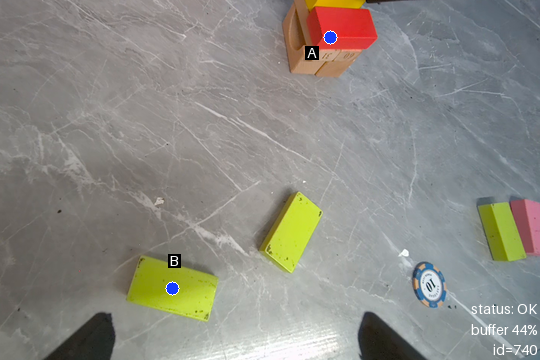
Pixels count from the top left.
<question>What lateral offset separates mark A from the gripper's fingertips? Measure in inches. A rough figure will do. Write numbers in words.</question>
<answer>Right by three inches.</answer>
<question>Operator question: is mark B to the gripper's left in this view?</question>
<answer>Yes.</answer>
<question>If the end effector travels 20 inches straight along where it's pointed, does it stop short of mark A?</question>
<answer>No.</answer>
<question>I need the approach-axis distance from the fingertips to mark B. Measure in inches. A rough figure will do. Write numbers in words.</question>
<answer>Three inches.</answer>
